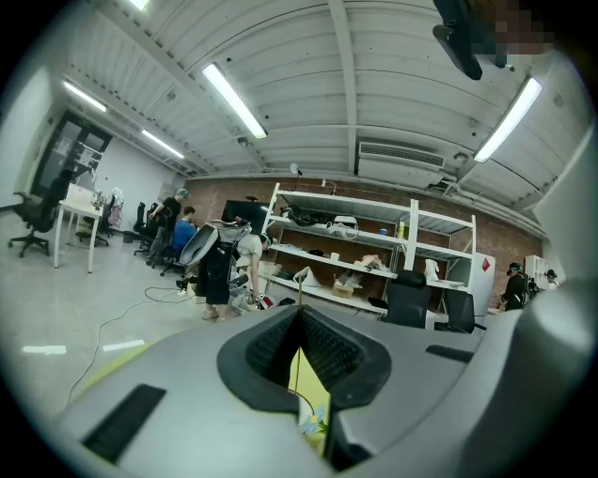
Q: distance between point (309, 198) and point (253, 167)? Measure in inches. 99 inches
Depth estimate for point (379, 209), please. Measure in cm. 199 centimetres
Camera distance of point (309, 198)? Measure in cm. 229 centimetres
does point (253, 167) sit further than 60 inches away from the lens yes
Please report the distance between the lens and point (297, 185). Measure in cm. 321 centimetres
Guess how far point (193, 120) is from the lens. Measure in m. 2.15 metres
